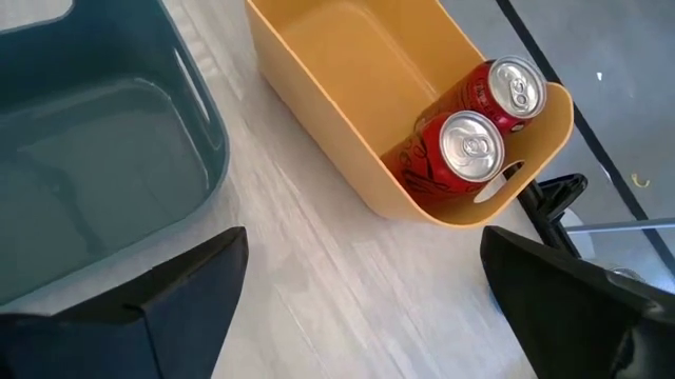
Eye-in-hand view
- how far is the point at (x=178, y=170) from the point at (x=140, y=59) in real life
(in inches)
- ~4.0 inches
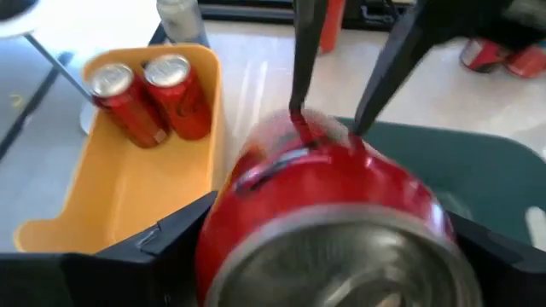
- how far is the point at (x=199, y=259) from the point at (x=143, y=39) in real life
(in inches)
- ~24.3 inches
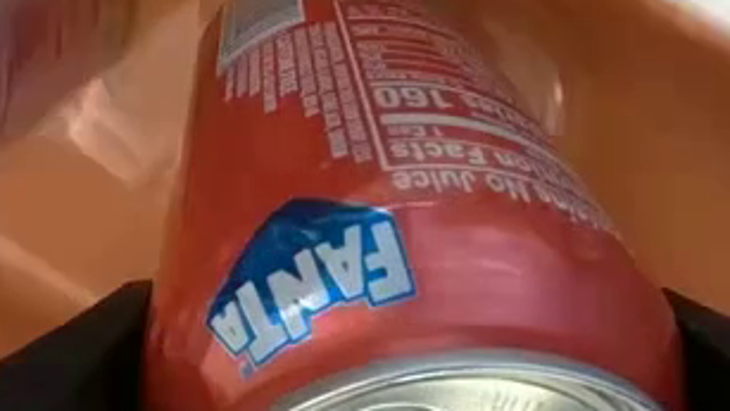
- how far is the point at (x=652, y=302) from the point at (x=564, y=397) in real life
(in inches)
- ~0.7 inches
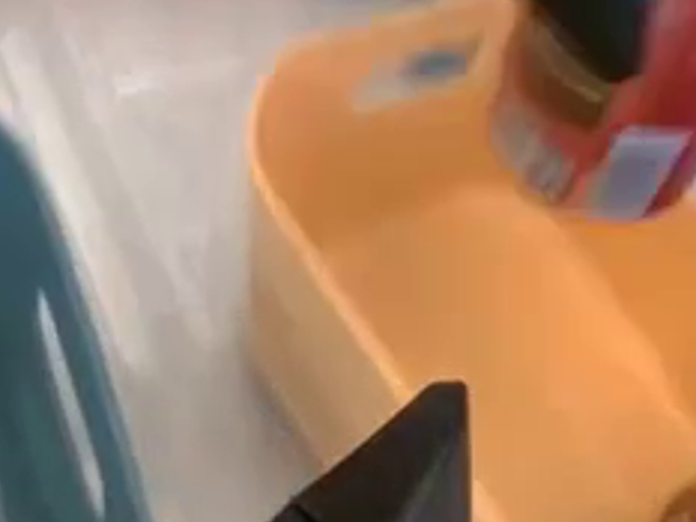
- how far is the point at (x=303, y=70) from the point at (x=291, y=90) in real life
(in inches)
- ~0.3 inches
